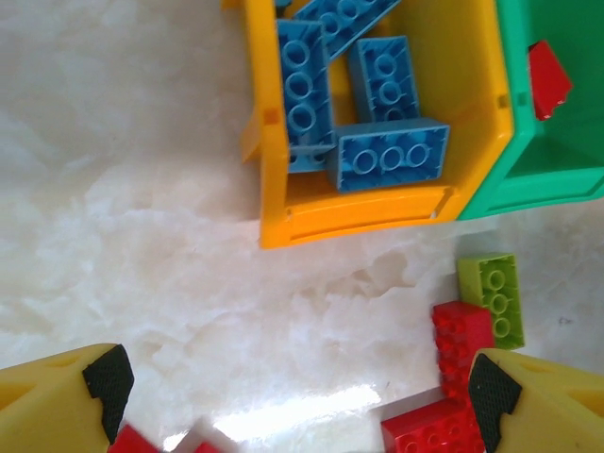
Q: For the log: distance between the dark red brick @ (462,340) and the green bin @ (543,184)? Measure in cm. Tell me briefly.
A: ~10.8 centimetres
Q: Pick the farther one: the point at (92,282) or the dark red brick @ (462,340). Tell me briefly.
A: The dark red brick @ (462,340) is further away.
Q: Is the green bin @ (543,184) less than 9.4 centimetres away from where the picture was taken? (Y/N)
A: N
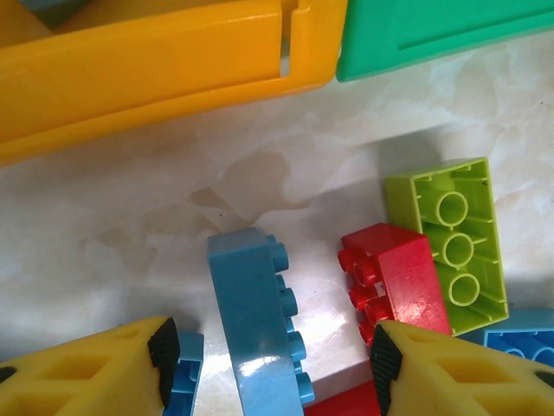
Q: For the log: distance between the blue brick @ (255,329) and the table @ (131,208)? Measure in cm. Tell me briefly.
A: ~6.3 centimetres
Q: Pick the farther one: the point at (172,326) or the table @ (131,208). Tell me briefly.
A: The table @ (131,208) is further away.
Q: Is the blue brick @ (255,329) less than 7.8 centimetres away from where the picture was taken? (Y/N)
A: N
